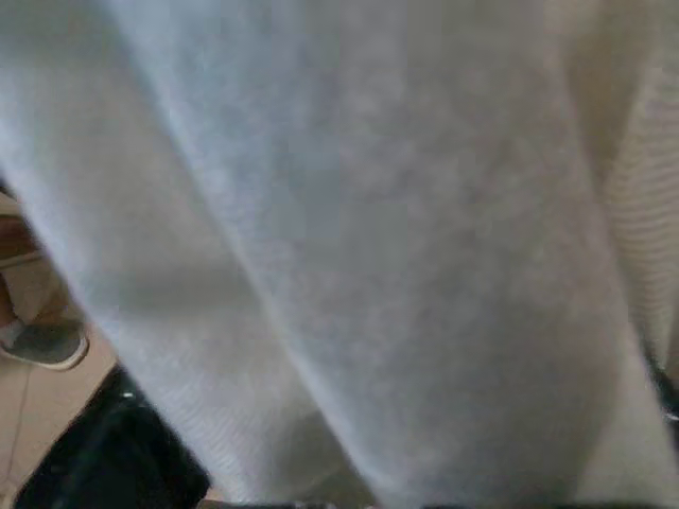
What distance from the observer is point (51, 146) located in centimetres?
6.1

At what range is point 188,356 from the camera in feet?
0.21

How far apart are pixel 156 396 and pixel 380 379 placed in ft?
0.11

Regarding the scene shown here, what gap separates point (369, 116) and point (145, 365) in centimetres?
5.0

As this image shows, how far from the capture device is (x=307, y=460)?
64 millimetres

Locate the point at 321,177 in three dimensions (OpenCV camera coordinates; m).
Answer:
(-0.002, -0.011, 0.061)

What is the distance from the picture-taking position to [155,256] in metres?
0.06

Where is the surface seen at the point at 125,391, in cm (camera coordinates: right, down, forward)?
(-3.4, 2.2, 6.8)

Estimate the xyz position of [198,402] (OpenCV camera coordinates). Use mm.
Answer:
(-21, 23, 64)

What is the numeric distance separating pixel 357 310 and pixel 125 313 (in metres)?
0.04

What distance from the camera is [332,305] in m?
0.06

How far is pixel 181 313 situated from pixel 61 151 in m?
0.03

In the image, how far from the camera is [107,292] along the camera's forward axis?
61 mm

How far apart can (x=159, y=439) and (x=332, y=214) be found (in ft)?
0.14

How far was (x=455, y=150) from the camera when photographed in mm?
61

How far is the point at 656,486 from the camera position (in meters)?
0.06

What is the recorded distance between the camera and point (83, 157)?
63mm
